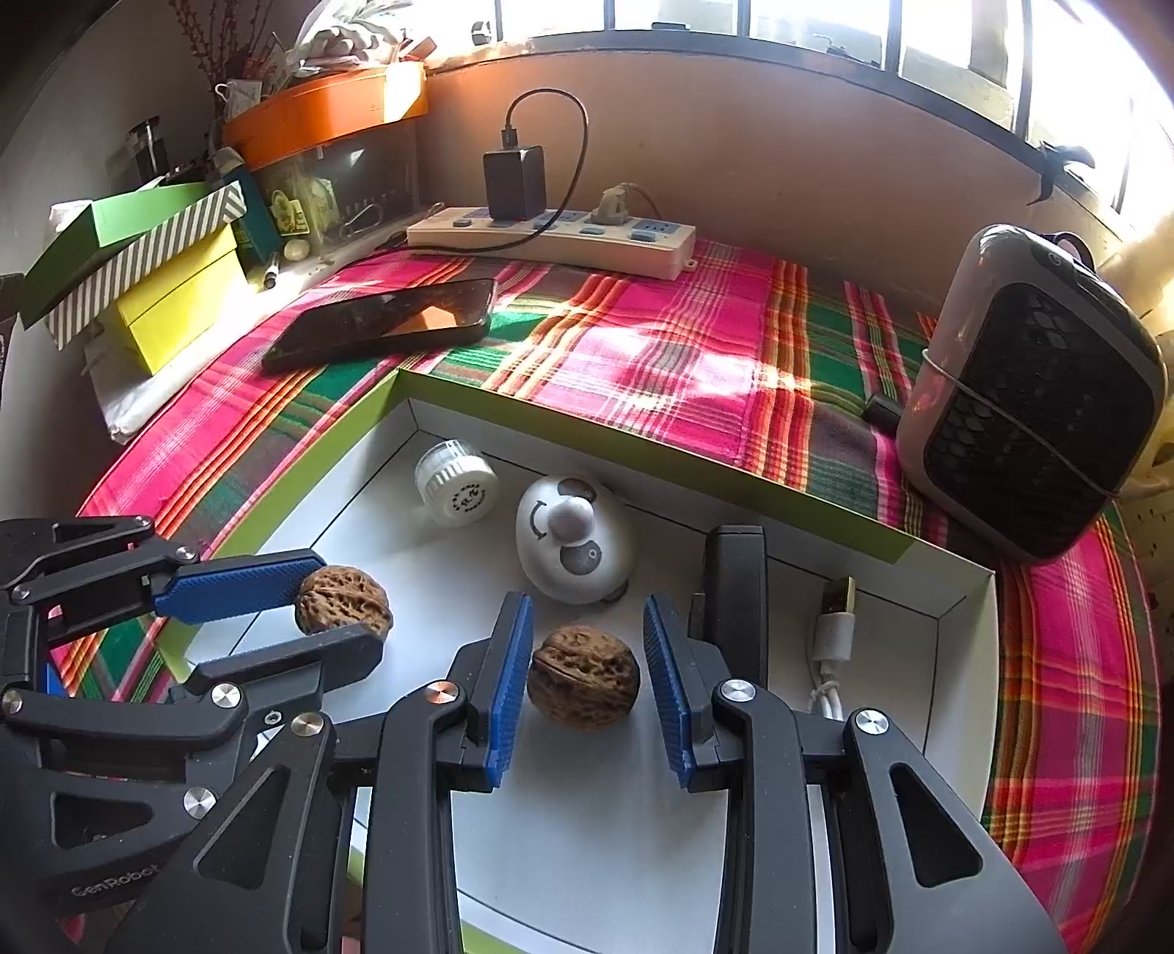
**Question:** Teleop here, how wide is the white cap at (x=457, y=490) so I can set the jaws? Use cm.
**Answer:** 2.6cm

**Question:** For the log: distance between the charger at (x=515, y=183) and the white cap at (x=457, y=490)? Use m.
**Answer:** 0.296m

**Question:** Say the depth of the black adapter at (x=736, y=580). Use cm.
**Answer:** 11.8cm

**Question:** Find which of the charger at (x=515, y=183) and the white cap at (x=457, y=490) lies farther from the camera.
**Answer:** the charger

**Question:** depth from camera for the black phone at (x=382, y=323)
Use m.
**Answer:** 0.247m

